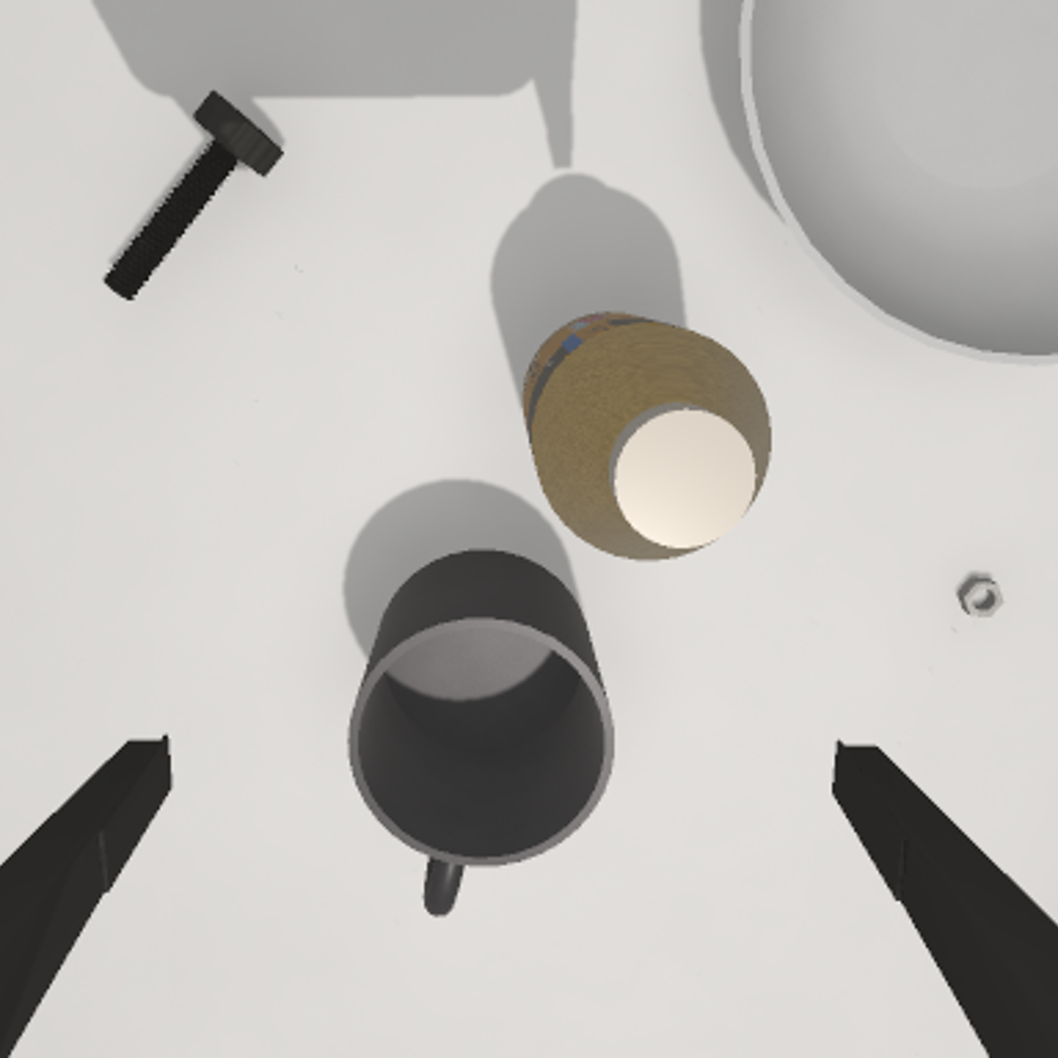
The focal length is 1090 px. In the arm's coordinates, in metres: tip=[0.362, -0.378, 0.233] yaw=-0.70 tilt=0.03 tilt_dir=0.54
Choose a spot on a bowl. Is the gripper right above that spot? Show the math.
Bowl: pixel (984, 163)
Spot straight below the gripper: (494, 452)
Error right in the picture ≈ 0.162 m
Error up in the picture ≈ 0.099 m
Picture right, in the arm's axes = (cos(yaw), sin(yaw)) = (cos(-0.70), sin(-0.70)) = (0.765, -0.644)
Picture up, in the arm's axes = (-sin(yaw), cos(yaw)) = (0.644, 0.765)
Move = error right × picture right + error up × picture up = 0.162 × (0.765, -0.644) + 0.099 × (0.644, 0.765) = (0.188, -0.029) m
Goal = tip + move = (0.362, -0.378) + (0.188, -0.029) = (0.550, -0.407) m
Length of the move = √(0.188² + (-0.029)²) = 0.190 m
Lined up (within 0.02 m)? 0.190 ≥ 0.02, so no
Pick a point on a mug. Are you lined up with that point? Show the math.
Mug: pixel (480, 717)
Spot straight below the gripper: (494, 452)
Error right in the picture ≈ -0.004 m
Error up in the picture ≈ -0.100 m
Picture right, in the arm's axes = (cos(yaw), sin(yaw)) = (cos(-0.70), sin(-0.70)) = (0.765, -0.644)
Picture up, in the arm's axes = (-sin(yaw), cos(yaw)) = (0.644, 0.765)
Move = error right × picture right + error up × picture up = -0.004 × (0.765, -0.644) + (-0.100) × (0.644, 0.765) = (-0.067, -0.074) m
Goal = tip + move = (0.362, -0.378) + (-0.067, -0.074) = (0.295, -0.452) m
Length of the move = √((-0.067)² + (-0.074)²) = 0.100 m
Lined up (within 0.02 m)? 0.100 ≥ 0.02, so no
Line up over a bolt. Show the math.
Bolt: pixel (194, 191)
Spot straight below the gripper: (494, 452)
Error right in the picture ≈ -0.098 m
Error up in the picture ≈ 0.088 m
Picture right, in the arm's axes = (cos(yaw), sin(yaw)) = (cos(-0.70), sin(-0.70)) = (0.765, -0.644)
Picture up, in the arm's axes = (-sin(yaw), cos(yaw)) = (0.644, 0.765)
Move = error right × picture right + error up × picture up = -0.098 × (0.765, -0.644) + 0.088 × (0.644, 0.765) = (-0.018, 0.130) m
Goal = tip + move = (0.362, -0.378) + (-0.018, 0.130) = (0.344, -0.248) m
Length of the move = √((-0.018)² + 0.130²) = 0.131 m
Lined up to begin with (within 0.02 m)? 0.131 ≥ 0.02, so no
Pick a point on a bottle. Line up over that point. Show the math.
Bottle: pixel (659, 453)
Spot straight below the gripper: (494, 452)
Error right in the picture ≈ 0.035 m
Error up in the picture ≈ 0.025 m
Picture right, in the arm's axes = (cos(yaw), sin(yaw)) = (cos(-0.70), sin(-0.70)) = (0.765, -0.644)
Picture up, in the arm's axes = (-sin(yaw), cos(yaw)) = (0.644, 0.765)
Move = error right × picture right + error up × picture up = 0.035 × (0.765, -0.644) + 0.025 × (0.644, 0.765) = (0.043, -0.003) m
Goal = tip + move = (0.362, -0.378) + (0.043, -0.003) = (0.405, -0.381) m
Length of the move = √(0.043² + (-0.003)²) = 0.043 m
Lined up to begin with (within 0.02 m)? 0.043 ≥ 0.02, so no
